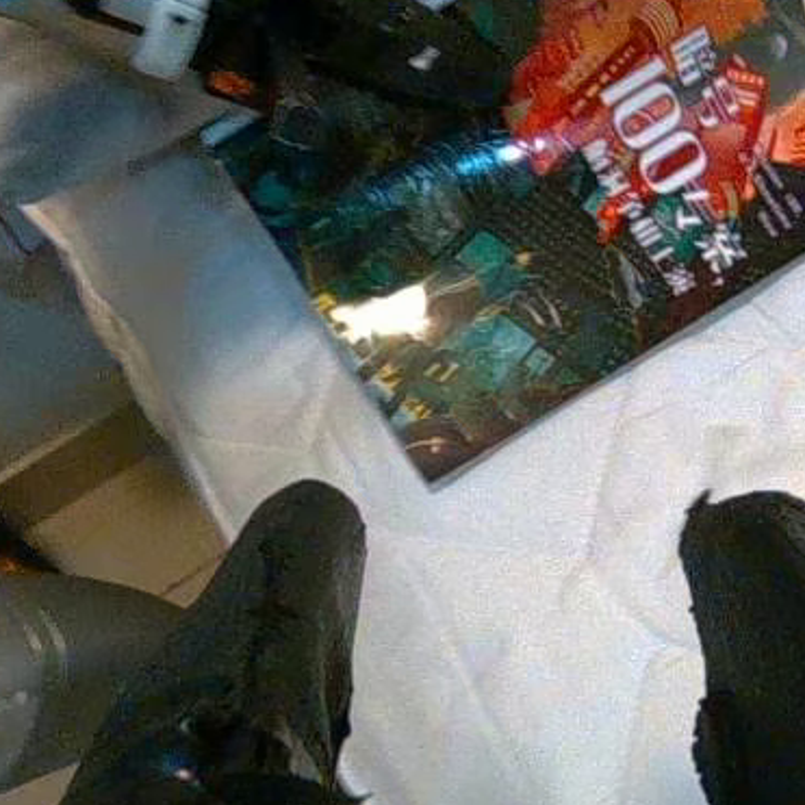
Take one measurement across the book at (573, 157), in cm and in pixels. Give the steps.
Real span ~ 19.6 cm
Edge pixels: (320, 315), (804, 13)
Span in the image = sqrt((804 - 320)**2 + (315 - 13)**2) = 570 px
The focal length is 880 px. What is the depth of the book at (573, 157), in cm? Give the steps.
Depth = focal length * real span / span in the image = 880 * 19.6 / 570 = 30.3 cm
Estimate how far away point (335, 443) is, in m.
0.321
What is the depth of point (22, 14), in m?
0.229
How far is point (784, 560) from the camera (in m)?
0.082
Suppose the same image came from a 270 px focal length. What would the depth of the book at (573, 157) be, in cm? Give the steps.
Depth = focal length * real span / span in the image = 270 * 19.6 / 570 = 9.3 cm
